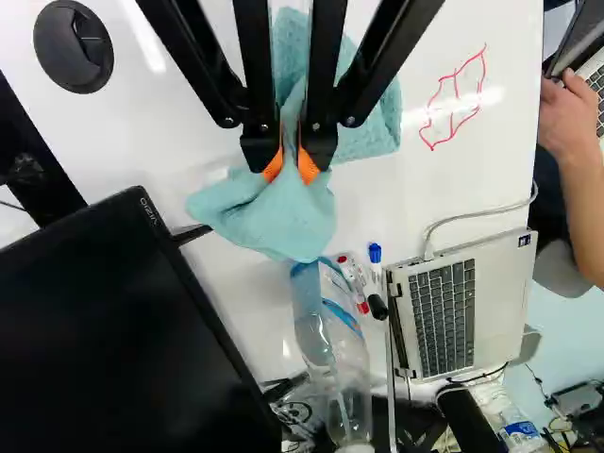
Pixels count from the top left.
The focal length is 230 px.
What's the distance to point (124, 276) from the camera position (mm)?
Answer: Somewhere near 207 millimeters.
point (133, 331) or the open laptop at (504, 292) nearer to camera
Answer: Point (133, 331), it seems.
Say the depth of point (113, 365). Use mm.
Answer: That's 174 millimeters.
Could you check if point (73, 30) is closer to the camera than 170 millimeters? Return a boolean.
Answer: false
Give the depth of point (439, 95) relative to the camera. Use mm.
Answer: I'd say 263 millimeters.
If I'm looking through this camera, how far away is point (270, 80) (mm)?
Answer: Maybe 102 millimeters.
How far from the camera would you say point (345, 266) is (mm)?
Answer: Around 341 millimeters.
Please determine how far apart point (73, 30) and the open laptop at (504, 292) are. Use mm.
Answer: roughly 685 millimeters
